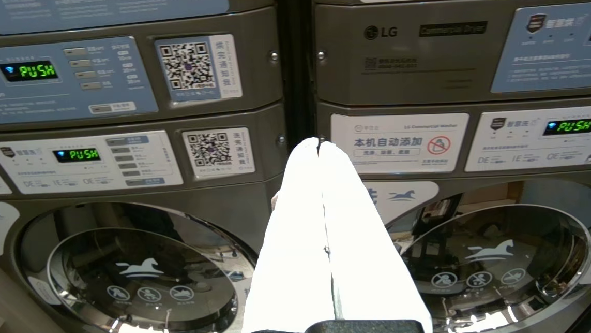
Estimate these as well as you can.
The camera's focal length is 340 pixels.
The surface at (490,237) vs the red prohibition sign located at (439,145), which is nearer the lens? The red prohibition sign located at (439,145)
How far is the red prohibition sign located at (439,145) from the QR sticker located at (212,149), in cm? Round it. ~35 cm
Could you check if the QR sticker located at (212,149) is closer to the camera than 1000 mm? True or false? True
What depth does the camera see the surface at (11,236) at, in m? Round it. ~0.68 m
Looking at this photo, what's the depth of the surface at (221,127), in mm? ~517 mm
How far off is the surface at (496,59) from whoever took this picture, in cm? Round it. ~45 cm
